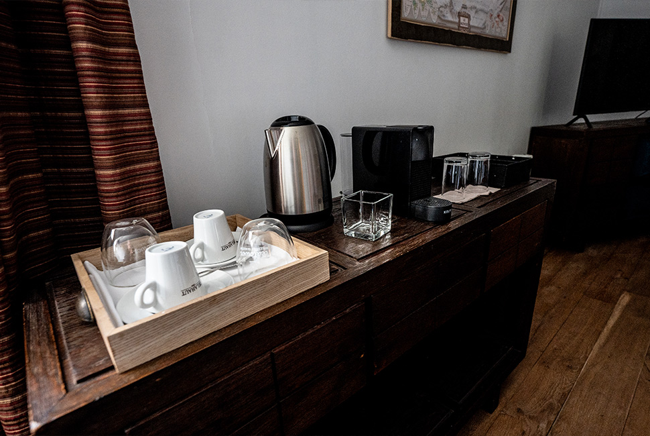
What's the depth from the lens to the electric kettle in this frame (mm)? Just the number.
805
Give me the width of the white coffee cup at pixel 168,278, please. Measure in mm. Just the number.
97
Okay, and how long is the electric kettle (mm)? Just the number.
227
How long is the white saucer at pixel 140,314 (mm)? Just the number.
166
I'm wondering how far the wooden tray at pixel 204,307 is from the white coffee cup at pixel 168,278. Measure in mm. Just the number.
70
